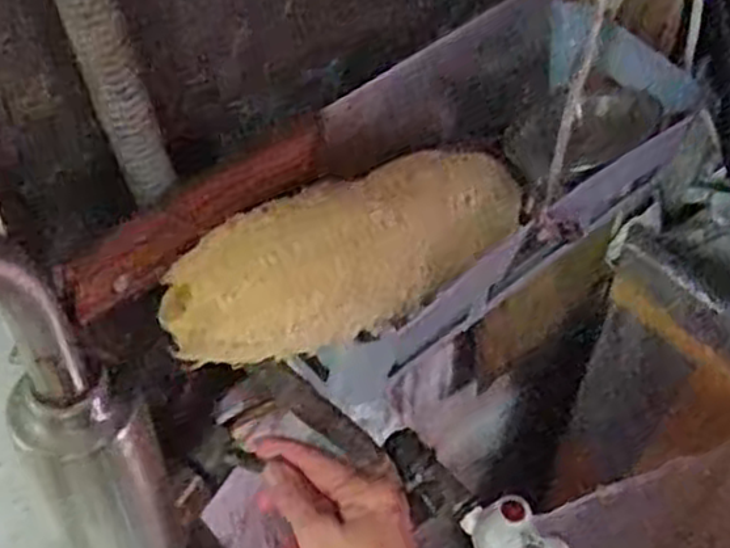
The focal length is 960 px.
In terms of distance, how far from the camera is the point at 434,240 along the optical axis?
0.41 m

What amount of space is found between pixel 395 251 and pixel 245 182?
7.9 centimetres

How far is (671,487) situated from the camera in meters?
0.82

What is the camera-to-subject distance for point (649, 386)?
818 mm

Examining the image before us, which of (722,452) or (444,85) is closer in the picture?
(444,85)

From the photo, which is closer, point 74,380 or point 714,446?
point 74,380

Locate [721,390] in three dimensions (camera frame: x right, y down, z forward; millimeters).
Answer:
(279, 91, 752)

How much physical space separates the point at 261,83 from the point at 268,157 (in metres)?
0.03

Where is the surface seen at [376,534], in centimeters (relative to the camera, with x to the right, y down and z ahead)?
(0.6, 12.4, 46.1)

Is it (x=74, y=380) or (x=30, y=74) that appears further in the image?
(x=74, y=380)

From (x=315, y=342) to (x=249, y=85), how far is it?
0.390ft

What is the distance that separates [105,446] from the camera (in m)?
0.41

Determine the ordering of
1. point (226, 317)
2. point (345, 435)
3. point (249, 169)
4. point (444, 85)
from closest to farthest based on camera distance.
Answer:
1. point (226, 317)
2. point (249, 169)
3. point (444, 85)
4. point (345, 435)

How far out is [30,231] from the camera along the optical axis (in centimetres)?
36.6

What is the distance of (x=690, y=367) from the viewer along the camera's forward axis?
0.77 metres

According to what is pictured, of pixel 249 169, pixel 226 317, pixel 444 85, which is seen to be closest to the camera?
pixel 226 317

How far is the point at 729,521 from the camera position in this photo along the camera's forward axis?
2.585 feet

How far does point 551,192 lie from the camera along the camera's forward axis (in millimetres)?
435

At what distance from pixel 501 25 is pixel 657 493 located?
490 mm

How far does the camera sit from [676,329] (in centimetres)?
77.0

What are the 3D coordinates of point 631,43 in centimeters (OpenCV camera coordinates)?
(14.6, -12.6, 52.5)

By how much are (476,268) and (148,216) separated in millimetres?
152

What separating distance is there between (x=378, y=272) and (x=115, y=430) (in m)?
0.13
